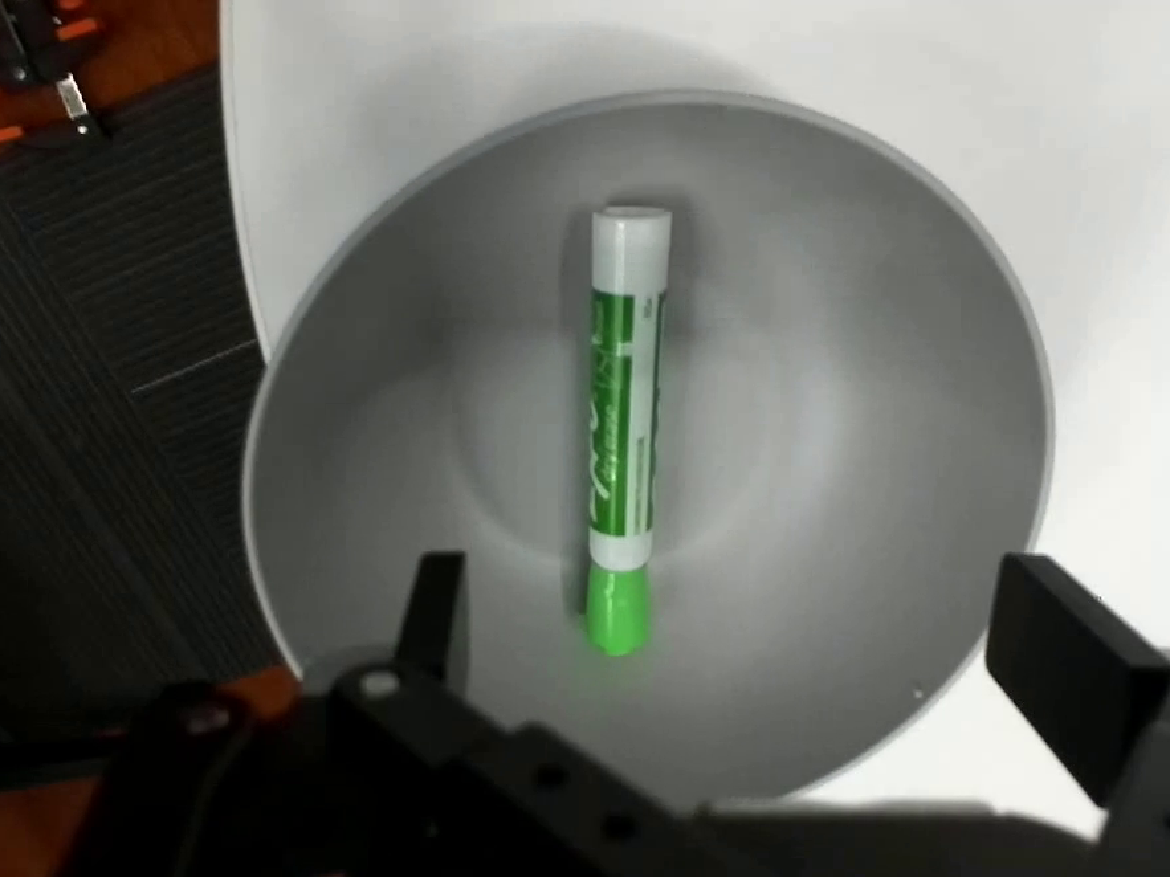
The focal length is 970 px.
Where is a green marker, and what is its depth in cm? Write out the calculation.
Location: (627, 411)
Edge pixels: (588, 430), (654, 433)
Apparent size = √((654 − 588)² + (433 − 430)²) = 66 px
Real size ≈ 1.6 cm
Depth = focal length × real size / apparent size = 970 × 1.6 / 66 = 23.5 cm
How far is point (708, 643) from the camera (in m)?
0.273
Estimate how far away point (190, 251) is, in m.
0.953
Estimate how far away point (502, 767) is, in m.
0.092
